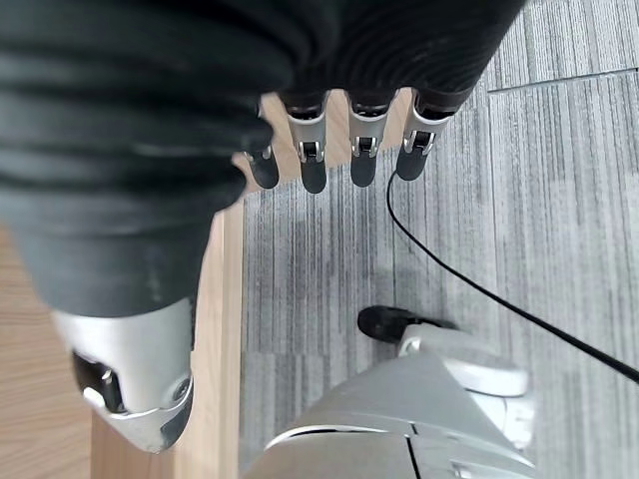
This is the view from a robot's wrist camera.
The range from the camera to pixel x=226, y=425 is 64.5 cm.
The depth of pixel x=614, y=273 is 47.2 cm.
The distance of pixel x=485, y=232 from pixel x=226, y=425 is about 62.2 cm.
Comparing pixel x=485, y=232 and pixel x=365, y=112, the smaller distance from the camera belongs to pixel x=365, y=112.
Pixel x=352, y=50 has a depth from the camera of 6.1 cm.
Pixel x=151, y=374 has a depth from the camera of 7.3 cm.
